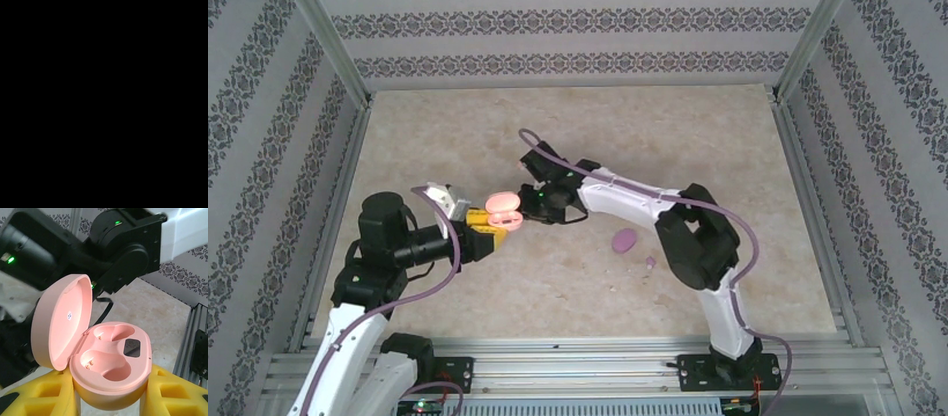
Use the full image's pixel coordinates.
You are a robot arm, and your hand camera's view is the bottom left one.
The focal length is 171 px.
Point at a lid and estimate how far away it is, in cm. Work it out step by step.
Pixel: (62, 318)
Opposite edges: (47, 367), (74, 274)
Apparent size = sqrt((74 - 47)^2 + (367 - 274)^2) = 97 px
Physical size ≈ 4.6 cm
Distance = focal length * physical size / apparent size = 171 * 4.6 / 97 = 8.1 cm
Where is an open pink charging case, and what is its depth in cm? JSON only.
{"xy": [112, 360], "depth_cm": 8.6}
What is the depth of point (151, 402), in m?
0.060
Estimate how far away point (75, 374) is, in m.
0.076
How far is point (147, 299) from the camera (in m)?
0.664
